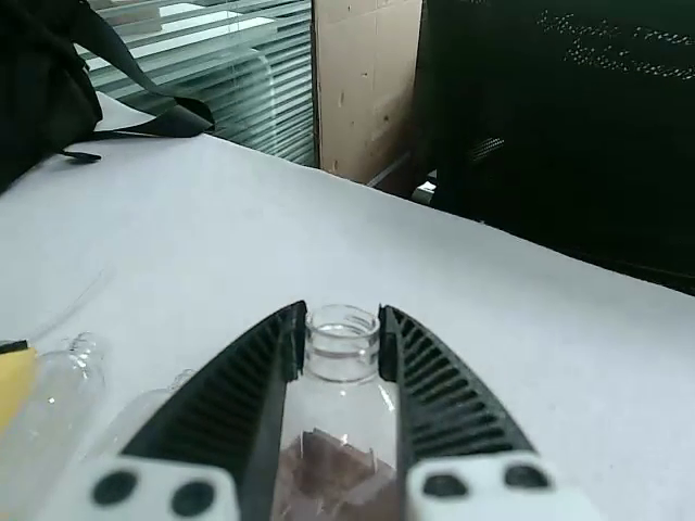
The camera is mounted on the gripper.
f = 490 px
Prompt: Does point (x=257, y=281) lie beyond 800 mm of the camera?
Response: No.

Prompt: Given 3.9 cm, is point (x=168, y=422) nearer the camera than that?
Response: No.

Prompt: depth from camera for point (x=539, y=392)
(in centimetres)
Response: The depth is 29.4 cm.

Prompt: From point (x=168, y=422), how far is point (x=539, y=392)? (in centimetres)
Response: 25.5 cm or so.

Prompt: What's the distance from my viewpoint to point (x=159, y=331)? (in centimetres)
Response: Point (x=159, y=331) sits about 31.9 cm away.

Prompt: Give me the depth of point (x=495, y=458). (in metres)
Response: Looks like 0.082 m.

